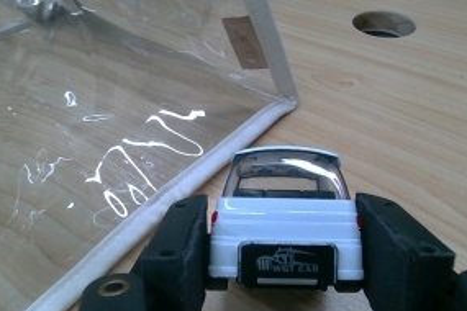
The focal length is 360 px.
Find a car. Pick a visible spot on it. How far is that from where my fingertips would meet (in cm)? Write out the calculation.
Where the fingertips would meet: pixel (279, 217), depth ~ 11.2 cm
Car: pixel (284, 216), depth ~ 9.1 cm
Forward = object depth - fingertip depth = 9.1 - 11.2 = -2.1 cm
Right of the fingertips ~ -0.1 cm
Down from the fingertips ~ -0.1 cm
Distance = sqrt(forward**2 + right**2 + down**2) = sqrt((-2.1)**2 + (-0.1)**2 + (-0.1)**2) = 2.1 cm
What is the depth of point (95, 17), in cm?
30.3
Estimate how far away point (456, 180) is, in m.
0.173
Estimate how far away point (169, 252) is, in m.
0.073
